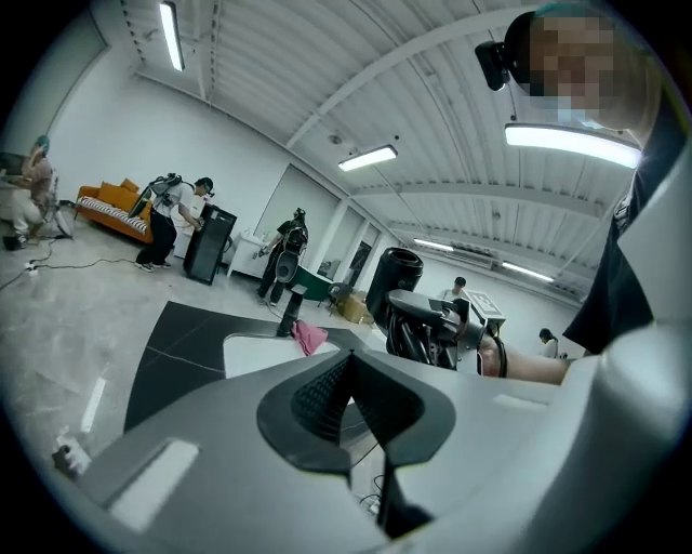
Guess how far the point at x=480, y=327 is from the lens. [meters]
0.159 m.
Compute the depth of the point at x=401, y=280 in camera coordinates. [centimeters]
22.7 cm.
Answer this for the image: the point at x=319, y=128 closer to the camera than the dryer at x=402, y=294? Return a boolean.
False
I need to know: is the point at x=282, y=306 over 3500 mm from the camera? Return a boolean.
False
